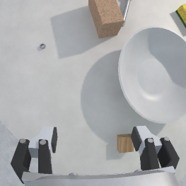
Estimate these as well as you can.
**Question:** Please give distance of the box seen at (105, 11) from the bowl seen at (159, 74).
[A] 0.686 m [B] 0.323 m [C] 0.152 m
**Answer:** [C]

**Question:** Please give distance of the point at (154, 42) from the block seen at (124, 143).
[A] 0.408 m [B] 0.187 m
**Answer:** [B]

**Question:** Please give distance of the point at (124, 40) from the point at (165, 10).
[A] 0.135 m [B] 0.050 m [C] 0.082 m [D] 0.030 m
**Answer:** [A]

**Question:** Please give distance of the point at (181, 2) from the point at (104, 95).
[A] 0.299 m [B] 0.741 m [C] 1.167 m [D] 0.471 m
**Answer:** [A]

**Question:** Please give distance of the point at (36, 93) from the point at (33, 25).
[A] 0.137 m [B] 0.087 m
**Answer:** [A]

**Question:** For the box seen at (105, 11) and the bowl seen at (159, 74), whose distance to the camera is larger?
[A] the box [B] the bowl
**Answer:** [B]

